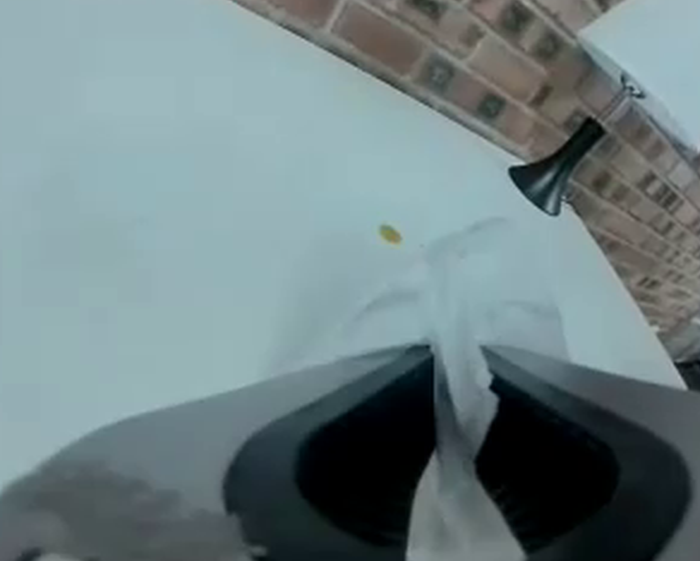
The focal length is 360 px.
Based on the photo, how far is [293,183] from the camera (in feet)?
0.748

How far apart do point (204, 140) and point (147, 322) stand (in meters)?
0.119

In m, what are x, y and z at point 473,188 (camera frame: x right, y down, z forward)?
(0.130, -0.094, 0.360)

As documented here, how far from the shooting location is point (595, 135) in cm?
36.6

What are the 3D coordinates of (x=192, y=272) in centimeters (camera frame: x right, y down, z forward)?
(-7.0, -0.2, 16.4)

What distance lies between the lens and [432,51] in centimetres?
38.5

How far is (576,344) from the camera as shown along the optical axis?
0.899ft

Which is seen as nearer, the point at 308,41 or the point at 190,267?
the point at 190,267

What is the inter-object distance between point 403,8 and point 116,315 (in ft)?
1.358

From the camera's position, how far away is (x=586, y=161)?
535 millimetres

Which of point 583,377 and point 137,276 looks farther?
point 137,276

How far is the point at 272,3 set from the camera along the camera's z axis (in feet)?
1.115

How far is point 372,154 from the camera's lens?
0.974 ft

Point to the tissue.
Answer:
[468, 559]

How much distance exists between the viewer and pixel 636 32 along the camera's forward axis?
232 millimetres

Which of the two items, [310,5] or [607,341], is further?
[310,5]

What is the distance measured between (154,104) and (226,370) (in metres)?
0.165

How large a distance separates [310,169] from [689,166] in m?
0.839
